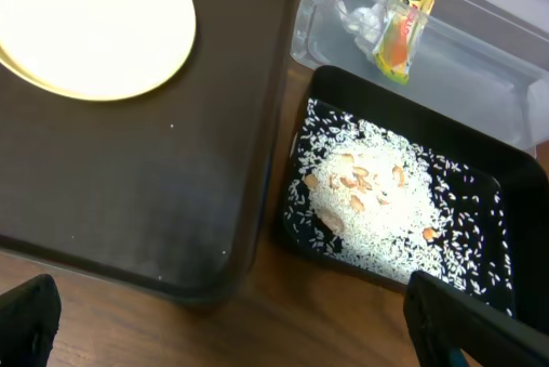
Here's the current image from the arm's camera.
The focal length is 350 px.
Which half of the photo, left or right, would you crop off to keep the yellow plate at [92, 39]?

right

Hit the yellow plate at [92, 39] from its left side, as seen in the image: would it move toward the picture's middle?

yes

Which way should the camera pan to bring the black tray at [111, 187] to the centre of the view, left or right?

left

